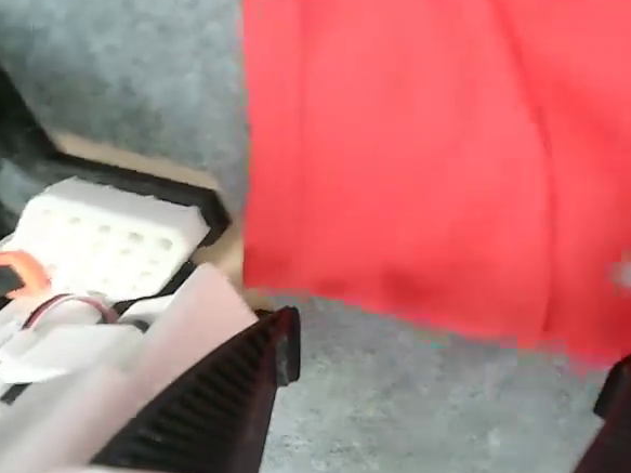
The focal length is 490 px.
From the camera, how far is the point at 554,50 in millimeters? around 122 millimetres
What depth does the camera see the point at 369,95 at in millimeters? around 137 millimetres
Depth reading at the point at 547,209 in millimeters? around 143 millimetres
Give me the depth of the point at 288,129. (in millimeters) around 148 millimetres
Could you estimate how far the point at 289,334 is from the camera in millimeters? around 125 millimetres
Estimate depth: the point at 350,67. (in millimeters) around 134 millimetres
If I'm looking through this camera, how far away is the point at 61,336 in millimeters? around 155 millimetres
